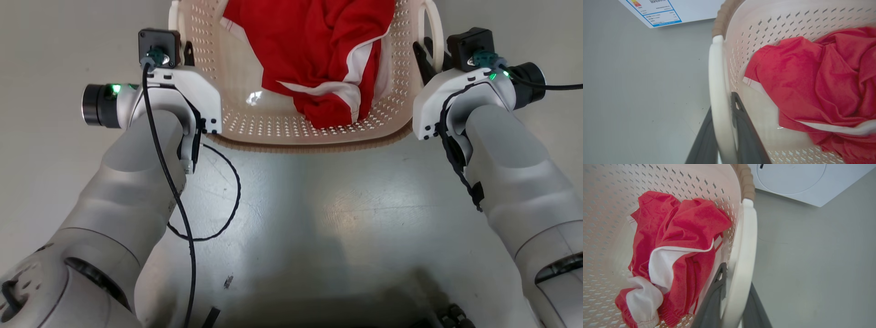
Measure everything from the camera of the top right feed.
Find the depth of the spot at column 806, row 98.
roughly 18.0 centimetres
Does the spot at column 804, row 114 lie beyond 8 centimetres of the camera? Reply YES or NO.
YES
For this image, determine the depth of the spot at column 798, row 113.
roughly 18.0 centimetres
